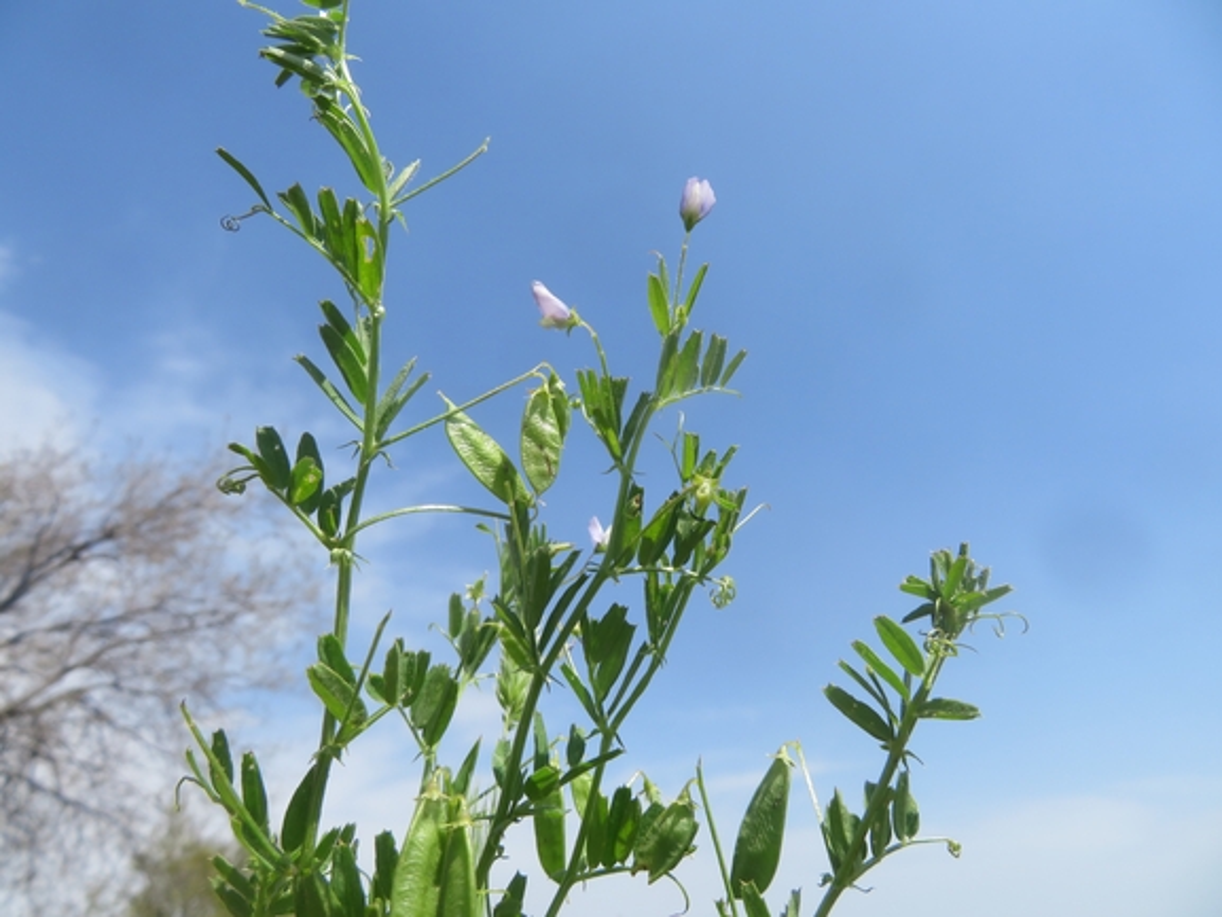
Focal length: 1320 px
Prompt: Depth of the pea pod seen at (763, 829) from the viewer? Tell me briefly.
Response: The depth is 23cm.

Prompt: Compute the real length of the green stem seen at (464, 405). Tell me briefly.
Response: Looks like 3cm.

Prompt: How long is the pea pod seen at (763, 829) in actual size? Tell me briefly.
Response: About 3cm, I think.

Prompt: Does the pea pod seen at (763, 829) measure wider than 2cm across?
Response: no

